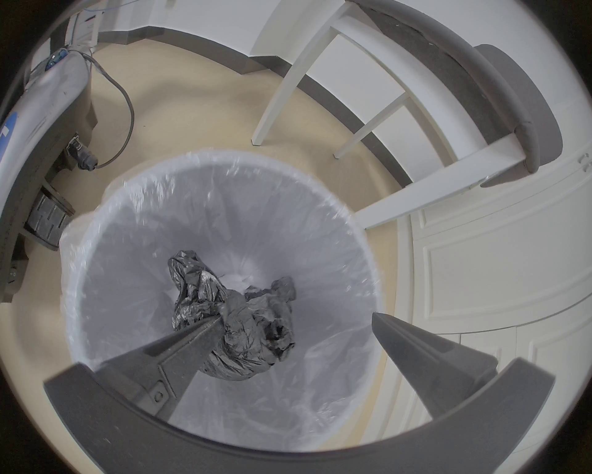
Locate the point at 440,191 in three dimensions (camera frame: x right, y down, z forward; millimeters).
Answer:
(144, -46, 123)

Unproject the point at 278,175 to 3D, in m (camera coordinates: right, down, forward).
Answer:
(-0.013, -0.048, 0.119)

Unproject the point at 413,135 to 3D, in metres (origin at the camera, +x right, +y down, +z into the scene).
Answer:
(0.693, -0.600, 0.713)

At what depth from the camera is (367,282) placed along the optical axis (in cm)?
13.9

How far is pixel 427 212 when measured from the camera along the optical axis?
625 mm

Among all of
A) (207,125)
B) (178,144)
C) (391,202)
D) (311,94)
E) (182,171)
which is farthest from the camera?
(311,94)

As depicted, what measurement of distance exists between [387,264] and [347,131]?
76.5 centimetres

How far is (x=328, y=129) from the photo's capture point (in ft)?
2.287

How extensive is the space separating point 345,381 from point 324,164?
2.055 ft

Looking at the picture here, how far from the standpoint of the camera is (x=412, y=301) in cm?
50.8

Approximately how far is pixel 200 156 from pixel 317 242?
0.399 ft

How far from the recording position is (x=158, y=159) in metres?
0.267

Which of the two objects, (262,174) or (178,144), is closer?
(262,174)

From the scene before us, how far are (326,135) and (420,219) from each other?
0.604 m

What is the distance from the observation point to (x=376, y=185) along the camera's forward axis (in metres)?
0.778

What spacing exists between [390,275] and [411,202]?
58.6 centimetres

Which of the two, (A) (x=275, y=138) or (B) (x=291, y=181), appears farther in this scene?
(A) (x=275, y=138)

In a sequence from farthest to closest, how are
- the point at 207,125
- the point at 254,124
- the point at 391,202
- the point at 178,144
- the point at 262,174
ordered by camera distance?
the point at 254,124
the point at 207,125
the point at 178,144
the point at 391,202
the point at 262,174

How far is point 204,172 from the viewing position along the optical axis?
96 mm

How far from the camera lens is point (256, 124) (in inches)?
17.91

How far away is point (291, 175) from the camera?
121mm

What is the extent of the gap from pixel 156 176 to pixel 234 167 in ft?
0.172
